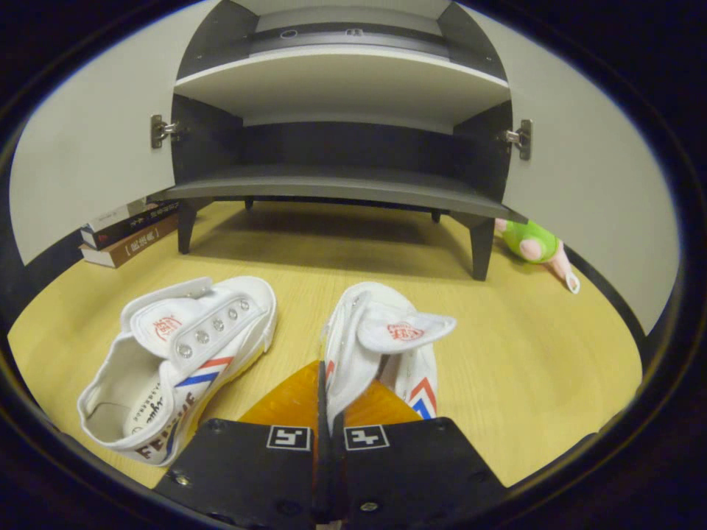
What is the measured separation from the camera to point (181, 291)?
131mm

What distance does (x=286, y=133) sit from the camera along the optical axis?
1.357 ft

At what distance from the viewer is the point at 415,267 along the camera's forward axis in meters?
0.326

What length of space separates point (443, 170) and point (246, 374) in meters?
0.523

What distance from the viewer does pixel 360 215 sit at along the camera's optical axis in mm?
499

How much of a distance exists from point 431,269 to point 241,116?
0.513 metres

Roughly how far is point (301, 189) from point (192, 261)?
20.7cm

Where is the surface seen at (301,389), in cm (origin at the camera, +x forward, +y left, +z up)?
(10.6, 2.5, -7.4)

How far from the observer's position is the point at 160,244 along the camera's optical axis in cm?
32.3

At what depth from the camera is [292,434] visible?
0.059 meters

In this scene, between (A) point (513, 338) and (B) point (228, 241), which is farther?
(B) point (228, 241)

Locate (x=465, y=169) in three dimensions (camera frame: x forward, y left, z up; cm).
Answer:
(36.9, -21.3, 19.8)

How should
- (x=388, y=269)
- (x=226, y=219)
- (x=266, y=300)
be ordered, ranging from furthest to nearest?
(x=226, y=219), (x=388, y=269), (x=266, y=300)

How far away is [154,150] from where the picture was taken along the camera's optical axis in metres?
0.178

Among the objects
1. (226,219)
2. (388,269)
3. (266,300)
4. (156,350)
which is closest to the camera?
(156,350)

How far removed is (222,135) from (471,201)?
0.438 meters

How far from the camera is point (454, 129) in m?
0.388

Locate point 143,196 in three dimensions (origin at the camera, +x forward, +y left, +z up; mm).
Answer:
(185, 244, 96)

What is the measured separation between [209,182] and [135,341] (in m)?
0.242

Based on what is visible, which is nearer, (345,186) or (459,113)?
(345,186)

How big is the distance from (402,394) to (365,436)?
6.1 cm

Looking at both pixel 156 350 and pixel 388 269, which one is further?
pixel 388 269

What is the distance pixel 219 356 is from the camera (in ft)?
0.376
